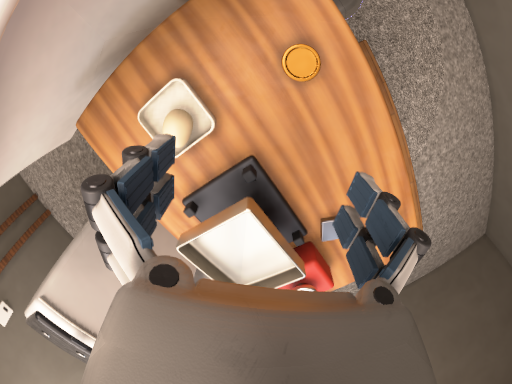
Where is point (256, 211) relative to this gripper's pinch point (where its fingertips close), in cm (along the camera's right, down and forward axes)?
(-0.4, 3.2, 16.0)

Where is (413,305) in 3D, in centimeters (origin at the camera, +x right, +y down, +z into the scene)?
(175.2, 126.3, 183.2)

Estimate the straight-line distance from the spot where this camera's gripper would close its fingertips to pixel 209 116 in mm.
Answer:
235

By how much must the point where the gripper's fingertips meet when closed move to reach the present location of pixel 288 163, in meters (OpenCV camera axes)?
(0.055, -0.047, 0.258)

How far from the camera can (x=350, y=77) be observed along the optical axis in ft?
1.05

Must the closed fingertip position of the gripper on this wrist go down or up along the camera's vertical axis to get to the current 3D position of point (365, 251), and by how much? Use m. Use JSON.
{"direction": "down", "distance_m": 0.040}

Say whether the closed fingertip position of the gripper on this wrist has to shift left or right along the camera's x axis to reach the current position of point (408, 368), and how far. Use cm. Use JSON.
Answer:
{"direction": "right", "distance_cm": 3.2}

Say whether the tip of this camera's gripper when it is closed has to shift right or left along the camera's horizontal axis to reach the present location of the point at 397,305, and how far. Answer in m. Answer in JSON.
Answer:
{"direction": "right", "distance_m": 0.037}

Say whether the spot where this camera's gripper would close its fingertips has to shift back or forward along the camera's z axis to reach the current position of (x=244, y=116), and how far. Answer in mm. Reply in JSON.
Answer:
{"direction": "forward", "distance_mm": 214}

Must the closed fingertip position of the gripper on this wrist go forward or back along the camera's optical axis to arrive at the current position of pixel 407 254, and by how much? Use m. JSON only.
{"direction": "back", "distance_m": 0.074}

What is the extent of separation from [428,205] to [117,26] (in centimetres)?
211.7

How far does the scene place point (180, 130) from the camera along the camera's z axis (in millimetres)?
327

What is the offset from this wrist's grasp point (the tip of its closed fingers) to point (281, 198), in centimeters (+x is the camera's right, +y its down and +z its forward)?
(4.4, 1.8, 27.8)

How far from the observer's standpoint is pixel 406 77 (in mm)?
1001

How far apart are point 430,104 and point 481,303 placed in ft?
6.92

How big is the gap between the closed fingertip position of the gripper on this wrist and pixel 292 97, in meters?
0.25

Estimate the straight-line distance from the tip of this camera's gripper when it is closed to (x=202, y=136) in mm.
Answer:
243

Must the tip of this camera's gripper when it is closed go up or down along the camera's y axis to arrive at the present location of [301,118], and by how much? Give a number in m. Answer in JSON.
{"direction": "up", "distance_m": 0.120}

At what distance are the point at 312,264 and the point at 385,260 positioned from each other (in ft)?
0.92

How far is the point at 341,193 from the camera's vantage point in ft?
1.44
